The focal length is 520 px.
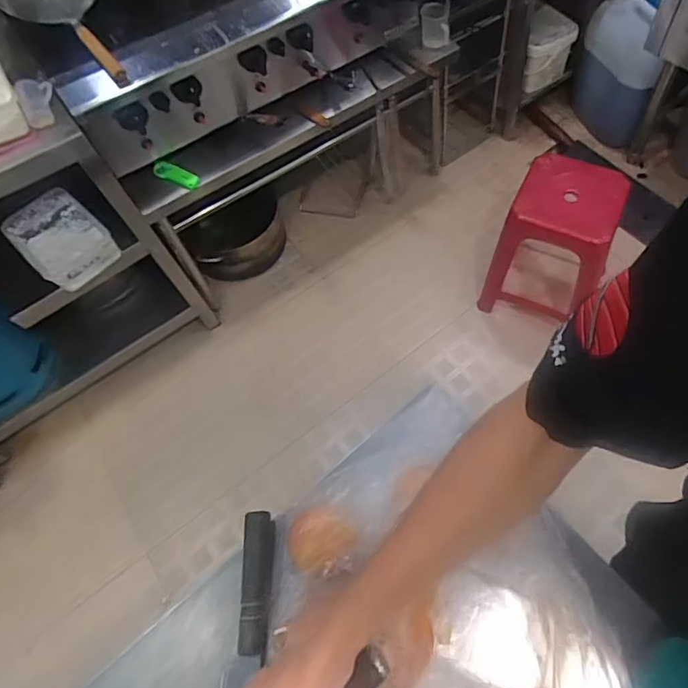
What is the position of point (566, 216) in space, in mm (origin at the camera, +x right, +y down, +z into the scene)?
(550, -312, 1202)

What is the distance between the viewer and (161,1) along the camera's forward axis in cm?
130.7

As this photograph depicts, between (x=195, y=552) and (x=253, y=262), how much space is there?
31.63 inches

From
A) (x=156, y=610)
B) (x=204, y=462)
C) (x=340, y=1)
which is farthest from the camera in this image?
(x=204, y=462)

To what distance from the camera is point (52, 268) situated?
125.0 centimetres

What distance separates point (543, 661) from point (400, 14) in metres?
1.388

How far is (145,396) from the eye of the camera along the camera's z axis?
158.8 centimetres

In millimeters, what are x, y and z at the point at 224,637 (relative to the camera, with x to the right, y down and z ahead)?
(-121, 305, 624)

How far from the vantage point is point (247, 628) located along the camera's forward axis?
591 millimetres

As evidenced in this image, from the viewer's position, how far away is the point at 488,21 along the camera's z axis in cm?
144.6

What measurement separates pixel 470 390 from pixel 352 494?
0.980 meters

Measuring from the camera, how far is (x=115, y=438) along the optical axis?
156.1cm

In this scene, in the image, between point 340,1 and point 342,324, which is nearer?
point 340,1

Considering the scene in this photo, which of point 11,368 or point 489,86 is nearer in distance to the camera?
point 11,368

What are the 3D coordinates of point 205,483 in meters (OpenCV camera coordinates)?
(-0.366, 0.367, 1.543)

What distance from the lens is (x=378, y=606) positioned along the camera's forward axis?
0.412 m

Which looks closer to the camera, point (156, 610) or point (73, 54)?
point (73, 54)

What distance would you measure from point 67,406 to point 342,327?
2.613 feet

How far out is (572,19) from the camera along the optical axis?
5.100 feet

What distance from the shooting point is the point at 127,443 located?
1558mm

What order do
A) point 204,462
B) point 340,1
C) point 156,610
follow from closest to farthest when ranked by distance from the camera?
point 340,1
point 156,610
point 204,462

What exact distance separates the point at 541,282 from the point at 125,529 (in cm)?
135.0

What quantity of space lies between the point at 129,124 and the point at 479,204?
1.141 metres
